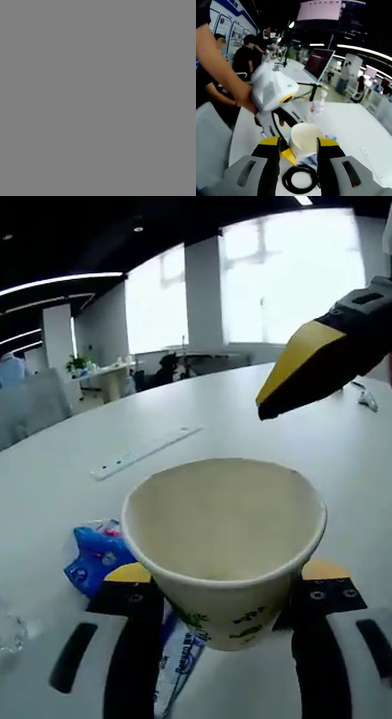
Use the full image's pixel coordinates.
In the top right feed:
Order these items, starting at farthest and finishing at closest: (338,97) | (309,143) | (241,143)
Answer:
1. (338,97)
2. (241,143)
3. (309,143)

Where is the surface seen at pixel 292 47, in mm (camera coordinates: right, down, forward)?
(-84, -3033, 4619)

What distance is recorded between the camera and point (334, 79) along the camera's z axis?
12.554 feet

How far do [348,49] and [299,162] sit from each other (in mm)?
5721

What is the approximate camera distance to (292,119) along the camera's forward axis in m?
0.196

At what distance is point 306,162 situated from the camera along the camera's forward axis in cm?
23.1

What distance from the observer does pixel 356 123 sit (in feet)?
1.587

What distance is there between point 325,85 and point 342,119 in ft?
11.667

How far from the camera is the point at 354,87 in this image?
2296 mm

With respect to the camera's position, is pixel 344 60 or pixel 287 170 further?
pixel 344 60

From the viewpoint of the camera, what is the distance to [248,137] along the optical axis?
0.271m

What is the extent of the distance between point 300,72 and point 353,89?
249.6 cm

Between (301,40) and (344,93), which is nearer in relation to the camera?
(344,93)

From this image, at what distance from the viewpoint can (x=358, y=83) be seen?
7.152 feet

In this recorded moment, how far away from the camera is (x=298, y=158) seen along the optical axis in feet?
0.466

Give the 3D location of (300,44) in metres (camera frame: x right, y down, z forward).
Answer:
(0.353, -3.230, 4.470)

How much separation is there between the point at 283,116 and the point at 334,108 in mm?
528
